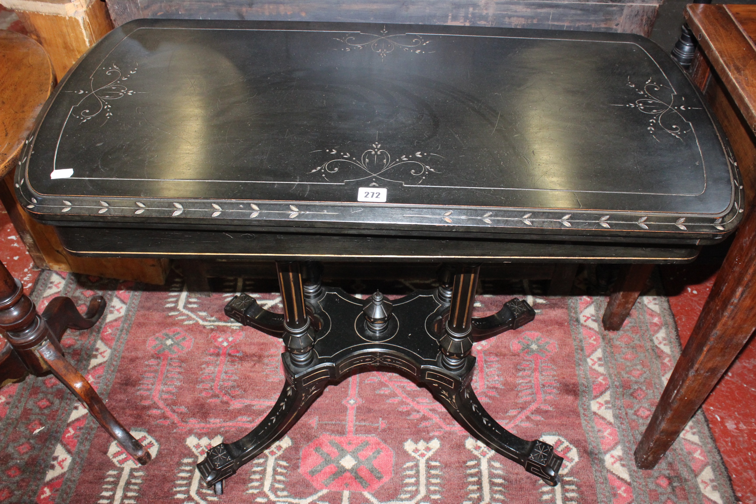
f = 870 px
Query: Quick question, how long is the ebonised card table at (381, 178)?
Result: About 0.94 metres.
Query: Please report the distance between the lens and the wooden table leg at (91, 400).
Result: About 1.36 metres.
